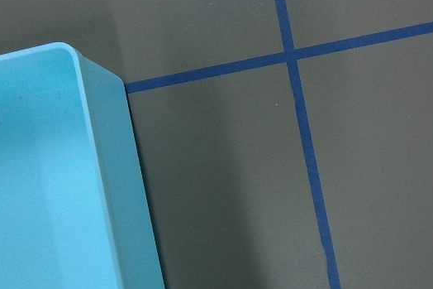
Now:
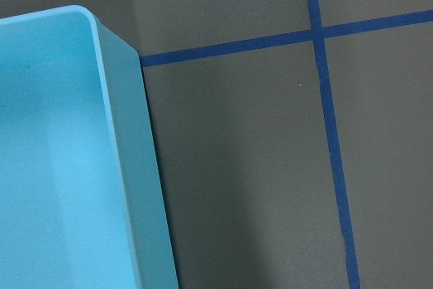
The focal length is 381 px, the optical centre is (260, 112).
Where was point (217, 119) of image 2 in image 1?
[200, 140]
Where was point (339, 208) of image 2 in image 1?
[318, 220]
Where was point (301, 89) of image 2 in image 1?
[277, 108]
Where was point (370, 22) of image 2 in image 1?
[339, 43]
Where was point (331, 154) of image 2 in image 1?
[309, 168]
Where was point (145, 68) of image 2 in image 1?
[130, 94]
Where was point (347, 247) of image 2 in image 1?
[328, 257]
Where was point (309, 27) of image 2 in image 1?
[282, 50]
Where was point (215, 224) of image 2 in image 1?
[201, 240]
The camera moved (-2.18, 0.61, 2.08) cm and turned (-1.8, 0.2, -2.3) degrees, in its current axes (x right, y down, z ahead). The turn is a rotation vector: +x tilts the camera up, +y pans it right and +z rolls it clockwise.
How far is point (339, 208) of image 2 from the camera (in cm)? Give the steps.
Match in image 1: (318, 220)
Lens distortion: small
Without the rotation = (318, 220) rotated by (1.8, -0.2, 2.3) degrees = (312, 209)
Parallax in x = 312 - 339 = -27 px
Pixels from centre = 312 - 260 = 52 px
Depth = (focal length × move right - pixels from centre × move ahead) / parallax = (381 × (-2.18) - 52 × 2.08) / (-27) = (-830.58 - 108.16) / (-27) = -938.74 / (-27) = 34.8 cm
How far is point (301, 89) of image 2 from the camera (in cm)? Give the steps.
Match in image 1: (277, 108)
Lens distortion: small
Without the rotation = (277, 108) rotated by (1.8, -0.2, 2.3) degrees = (276, 97)
Parallax in x = 276 - 301 = -25 px
Pixels from centre = 276 - 260 = 16 px
Depth = (focal length × move right - pixels from centre × move ahead) / parallax = (381 × (-2.18) - 16 × 2.08) / (-25) = (-830.58 - 33.28) / (-25) = -863.86 / (-25) = 34.6 cm
